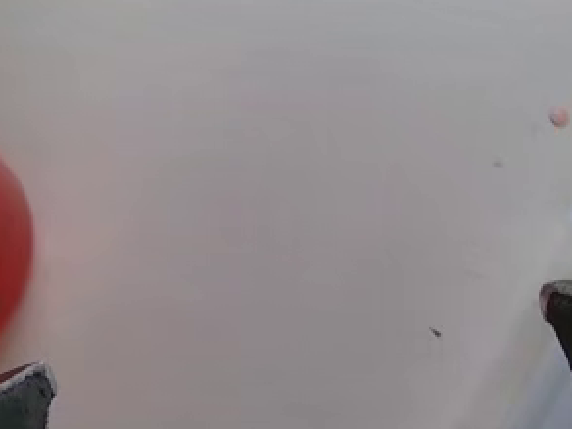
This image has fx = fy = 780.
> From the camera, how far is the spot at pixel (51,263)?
The camera is 21.3 centimetres from the spot at pixel (51,263).
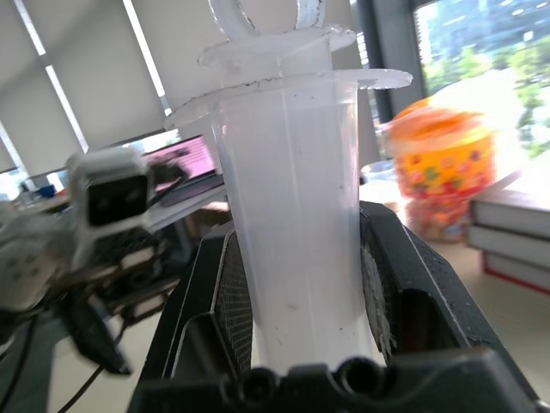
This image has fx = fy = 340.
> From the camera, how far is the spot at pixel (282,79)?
The camera is 6.9 centimetres from the spot at pixel (282,79).
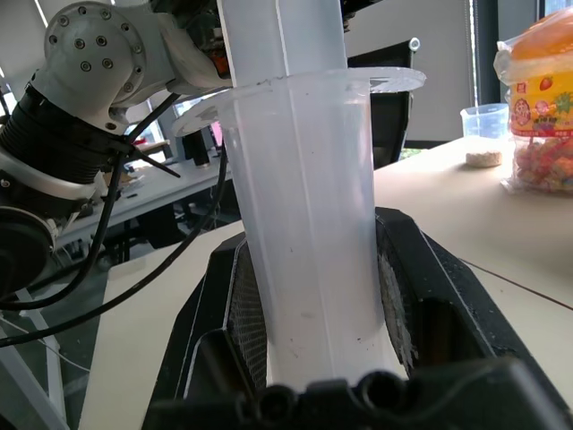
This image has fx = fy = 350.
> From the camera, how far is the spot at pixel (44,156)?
The camera is 20.9 centimetres from the spot at pixel (44,156).
